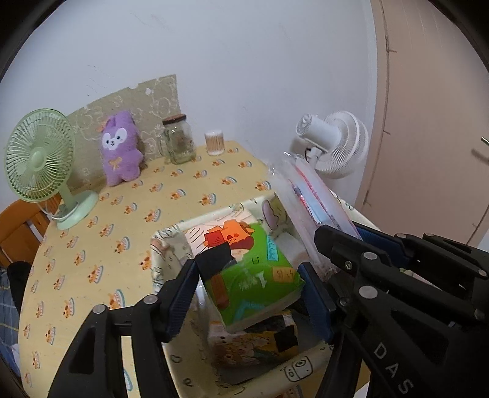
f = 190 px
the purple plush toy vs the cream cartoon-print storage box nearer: The cream cartoon-print storage box
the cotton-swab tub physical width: 57 millimeters
